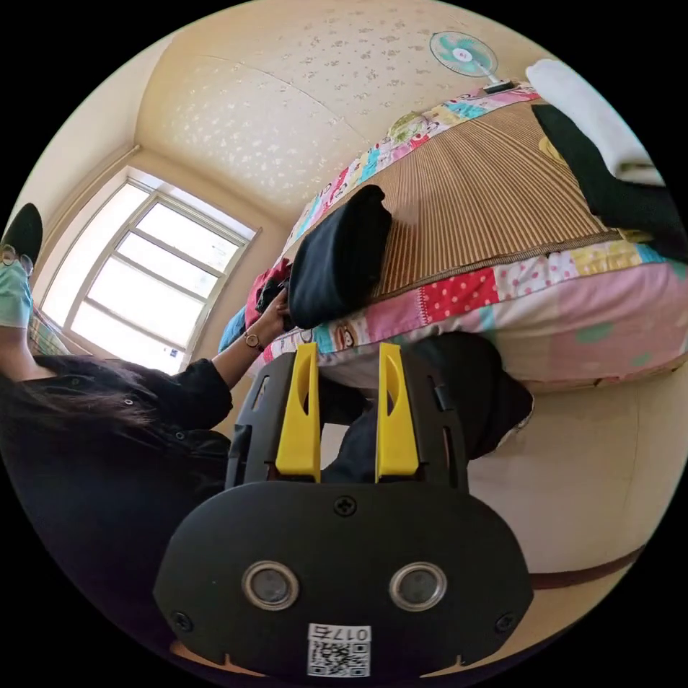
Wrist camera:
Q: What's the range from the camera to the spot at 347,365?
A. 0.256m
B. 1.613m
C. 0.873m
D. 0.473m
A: D.
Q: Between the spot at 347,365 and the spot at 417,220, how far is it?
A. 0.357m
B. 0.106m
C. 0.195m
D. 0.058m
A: A.
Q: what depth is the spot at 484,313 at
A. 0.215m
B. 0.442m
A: A.
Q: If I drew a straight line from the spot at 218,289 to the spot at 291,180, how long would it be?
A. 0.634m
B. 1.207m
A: B.
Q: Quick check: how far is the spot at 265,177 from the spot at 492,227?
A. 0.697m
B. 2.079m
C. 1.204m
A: B.
